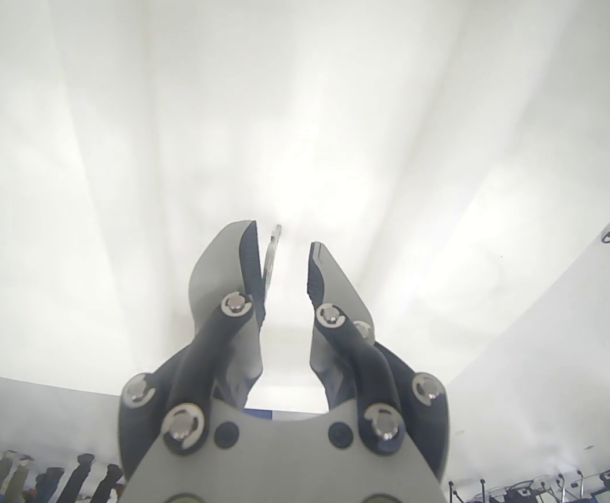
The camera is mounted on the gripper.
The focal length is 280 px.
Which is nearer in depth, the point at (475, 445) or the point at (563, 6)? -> The nearer one is the point at (563, 6).
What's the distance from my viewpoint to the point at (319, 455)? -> Estimated at 0.058 m.
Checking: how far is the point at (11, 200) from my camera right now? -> Estimated at 0.142 m.
